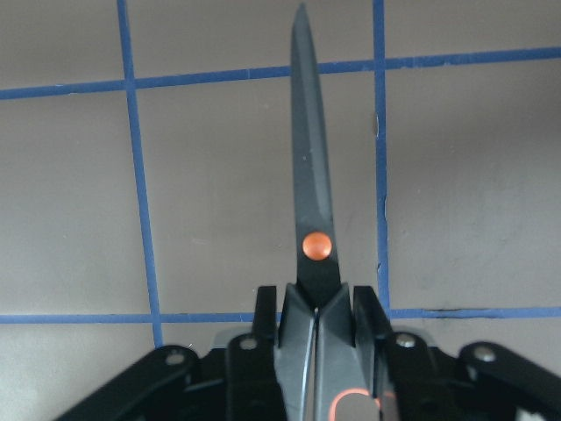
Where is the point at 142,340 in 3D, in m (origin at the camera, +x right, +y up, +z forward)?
(-0.155, -0.140, 0.437)

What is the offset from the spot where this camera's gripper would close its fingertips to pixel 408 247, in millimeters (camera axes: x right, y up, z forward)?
(105, 1, 238)

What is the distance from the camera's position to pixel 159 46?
15.26 inches

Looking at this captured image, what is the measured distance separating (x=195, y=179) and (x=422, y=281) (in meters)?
0.24

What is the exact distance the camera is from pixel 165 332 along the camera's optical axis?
43.3cm

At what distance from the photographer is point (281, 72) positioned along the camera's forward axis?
38.2cm

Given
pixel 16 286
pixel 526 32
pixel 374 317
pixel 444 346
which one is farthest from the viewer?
pixel 16 286

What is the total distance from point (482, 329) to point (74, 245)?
0.42m

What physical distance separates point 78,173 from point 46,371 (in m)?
0.23

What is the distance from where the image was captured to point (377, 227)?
0.40 metres

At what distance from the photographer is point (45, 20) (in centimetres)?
39.3

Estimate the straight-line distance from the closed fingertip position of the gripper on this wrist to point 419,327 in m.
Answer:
0.29

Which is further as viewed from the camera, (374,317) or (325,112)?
(325,112)

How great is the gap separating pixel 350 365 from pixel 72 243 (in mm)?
374

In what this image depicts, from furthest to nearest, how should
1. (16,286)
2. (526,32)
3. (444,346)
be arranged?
(16,286)
(444,346)
(526,32)

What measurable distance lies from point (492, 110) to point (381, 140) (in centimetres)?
10.2

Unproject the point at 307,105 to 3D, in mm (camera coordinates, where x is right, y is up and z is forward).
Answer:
(7, 36, 142)

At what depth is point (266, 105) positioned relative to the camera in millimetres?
387

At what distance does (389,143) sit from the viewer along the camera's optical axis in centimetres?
38.3

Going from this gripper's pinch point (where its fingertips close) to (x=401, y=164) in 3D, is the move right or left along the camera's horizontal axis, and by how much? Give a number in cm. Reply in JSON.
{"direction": "right", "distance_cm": 9.5}

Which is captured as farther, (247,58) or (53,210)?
(53,210)

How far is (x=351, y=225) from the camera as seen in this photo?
15.67 inches

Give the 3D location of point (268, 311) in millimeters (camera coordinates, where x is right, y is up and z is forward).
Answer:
(-6, -34, 135)

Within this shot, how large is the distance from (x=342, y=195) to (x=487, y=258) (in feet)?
0.50

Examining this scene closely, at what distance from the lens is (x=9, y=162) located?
0.42m

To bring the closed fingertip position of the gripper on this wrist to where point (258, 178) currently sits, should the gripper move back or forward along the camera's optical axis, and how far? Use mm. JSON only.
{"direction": "forward", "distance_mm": 240}

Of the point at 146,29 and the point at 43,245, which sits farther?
the point at 43,245
